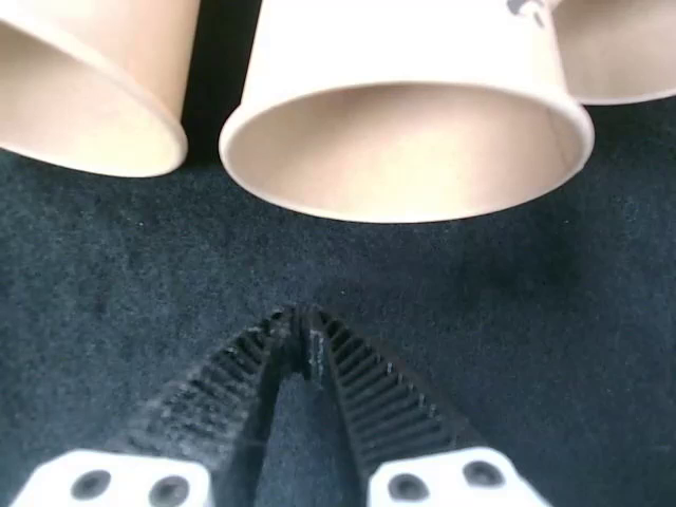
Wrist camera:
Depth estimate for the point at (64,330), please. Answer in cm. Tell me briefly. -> 16 centimeters or so.
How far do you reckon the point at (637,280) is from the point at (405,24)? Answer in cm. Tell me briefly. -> 14 centimeters or so.
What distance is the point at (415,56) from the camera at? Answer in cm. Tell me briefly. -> It's about 8 centimeters away.
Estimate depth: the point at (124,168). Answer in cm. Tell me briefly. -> Close to 15 centimeters.
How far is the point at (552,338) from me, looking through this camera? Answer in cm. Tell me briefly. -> Depth: 17 centimeters.
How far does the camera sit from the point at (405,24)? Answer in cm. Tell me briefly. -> 8 centimeters, roughly.
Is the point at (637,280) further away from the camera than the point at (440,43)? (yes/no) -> Yes.
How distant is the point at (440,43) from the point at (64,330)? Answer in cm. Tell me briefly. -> Approximately 15 centimeters.
